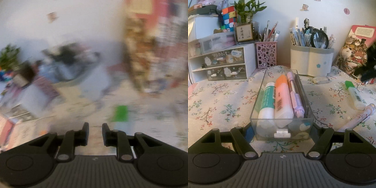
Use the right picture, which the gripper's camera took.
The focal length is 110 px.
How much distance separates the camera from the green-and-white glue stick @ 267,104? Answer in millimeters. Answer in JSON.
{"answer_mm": 141}

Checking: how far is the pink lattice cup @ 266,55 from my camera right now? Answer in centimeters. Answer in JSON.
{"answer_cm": 35.5}

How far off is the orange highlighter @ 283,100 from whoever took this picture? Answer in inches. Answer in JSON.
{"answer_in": 5.7}

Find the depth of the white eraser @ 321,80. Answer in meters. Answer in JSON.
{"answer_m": 0.278}

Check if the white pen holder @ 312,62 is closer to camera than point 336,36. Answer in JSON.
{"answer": true}

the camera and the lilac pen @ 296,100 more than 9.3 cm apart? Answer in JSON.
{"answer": true}

